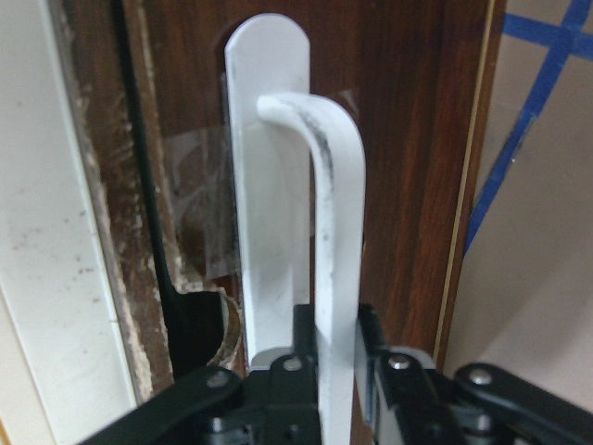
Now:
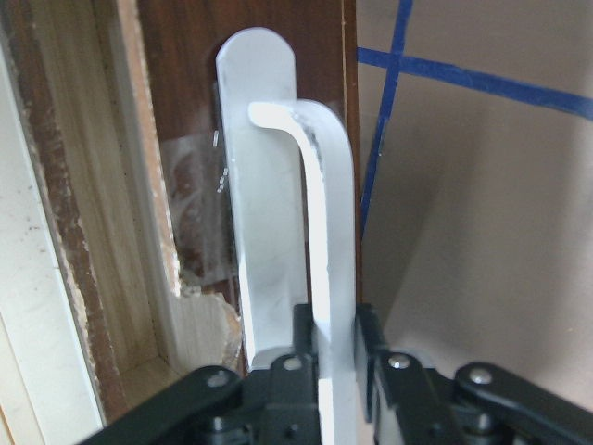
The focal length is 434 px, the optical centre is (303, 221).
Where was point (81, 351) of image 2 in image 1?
hidden
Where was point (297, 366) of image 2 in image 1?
moved
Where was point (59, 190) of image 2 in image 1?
[126, 220]
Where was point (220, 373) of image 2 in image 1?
on the gripper
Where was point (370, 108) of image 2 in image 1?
[510, 97]
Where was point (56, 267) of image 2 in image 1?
[114, 320]
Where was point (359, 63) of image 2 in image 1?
[505, 36]
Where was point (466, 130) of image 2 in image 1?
out of view
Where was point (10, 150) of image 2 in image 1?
[55, 160]
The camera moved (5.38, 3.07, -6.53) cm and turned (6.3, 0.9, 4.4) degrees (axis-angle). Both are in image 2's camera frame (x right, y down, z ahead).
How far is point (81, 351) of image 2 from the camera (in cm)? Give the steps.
In image 1: hidden, so can't triangulate
Depth by eye ≈ 21.4 cm
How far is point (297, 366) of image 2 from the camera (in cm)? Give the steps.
In image 1: it moved, so can't triangulate
Depth by eye ≈ 11.0 cm
